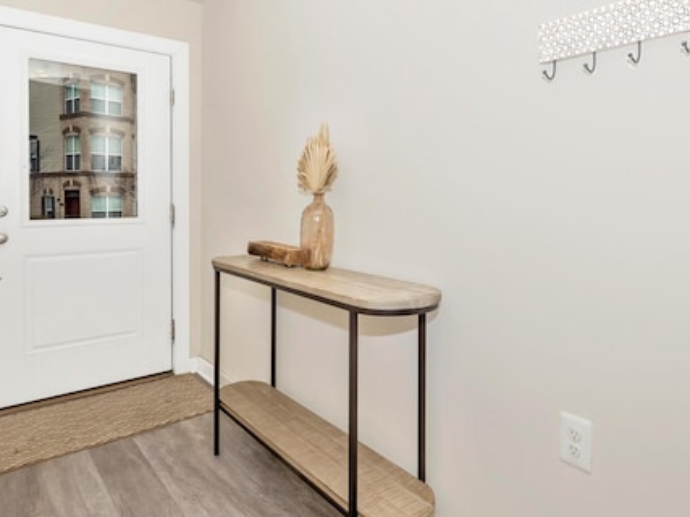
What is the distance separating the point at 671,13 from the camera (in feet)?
3.19

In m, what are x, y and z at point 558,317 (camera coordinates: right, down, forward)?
(0.55, 0.15, 1.29)

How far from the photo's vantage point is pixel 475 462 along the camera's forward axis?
157 centimetres

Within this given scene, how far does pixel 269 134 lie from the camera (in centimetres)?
256

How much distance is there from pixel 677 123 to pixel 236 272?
5.24ft

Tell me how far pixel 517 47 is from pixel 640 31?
34 centimetres

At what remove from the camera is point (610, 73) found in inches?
43.7

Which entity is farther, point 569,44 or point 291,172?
point 291,172

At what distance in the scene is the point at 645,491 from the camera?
116cm

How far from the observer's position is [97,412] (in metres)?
2.95

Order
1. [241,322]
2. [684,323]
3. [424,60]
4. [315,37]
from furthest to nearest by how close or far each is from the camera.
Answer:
1. [241,322]
2. [315,37]
3. [424,60]
4. [684,323]

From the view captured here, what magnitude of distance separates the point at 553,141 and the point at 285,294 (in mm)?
1547

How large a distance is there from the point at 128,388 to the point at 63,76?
1.80 m

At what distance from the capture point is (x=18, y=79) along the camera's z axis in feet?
9.34

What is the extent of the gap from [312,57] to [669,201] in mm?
1604

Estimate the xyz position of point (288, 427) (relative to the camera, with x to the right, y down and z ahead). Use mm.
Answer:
(-201, 631, 2071)

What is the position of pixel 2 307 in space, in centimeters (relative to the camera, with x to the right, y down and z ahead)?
(-175, 24, 295)

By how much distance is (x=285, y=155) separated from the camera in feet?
7.98

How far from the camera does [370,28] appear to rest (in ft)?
5.98

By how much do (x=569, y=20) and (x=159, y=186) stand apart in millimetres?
2699

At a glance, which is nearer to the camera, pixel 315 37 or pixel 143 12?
pixel 315 37

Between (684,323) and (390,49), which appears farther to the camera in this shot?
(390,49)

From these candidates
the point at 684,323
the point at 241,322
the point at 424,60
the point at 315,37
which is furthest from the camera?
the point at 241,322
